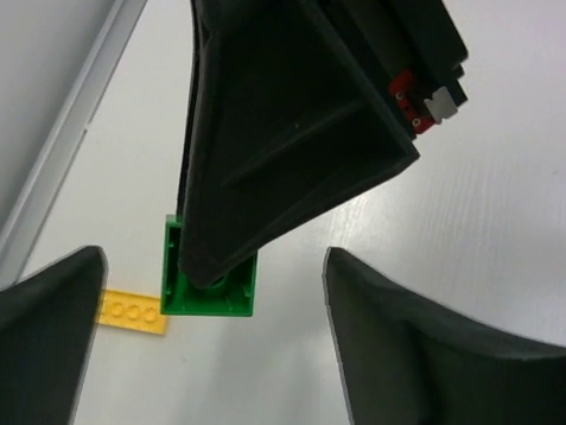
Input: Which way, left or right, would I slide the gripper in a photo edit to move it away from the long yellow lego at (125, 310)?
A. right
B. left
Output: A
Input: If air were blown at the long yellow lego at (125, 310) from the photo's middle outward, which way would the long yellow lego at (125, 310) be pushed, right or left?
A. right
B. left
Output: B
